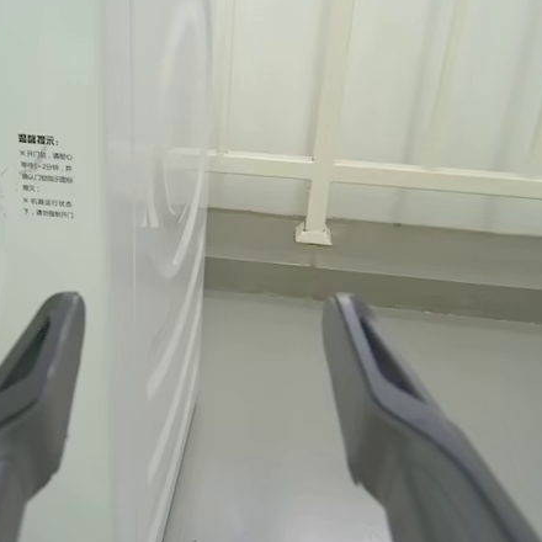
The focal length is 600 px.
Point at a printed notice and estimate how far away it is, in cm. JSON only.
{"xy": [44, 159], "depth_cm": 32.9}
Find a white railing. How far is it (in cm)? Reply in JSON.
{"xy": [488, 184], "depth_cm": 123.5}
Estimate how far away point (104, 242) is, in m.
0.345
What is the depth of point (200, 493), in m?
0.774
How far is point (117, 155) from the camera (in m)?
0.342
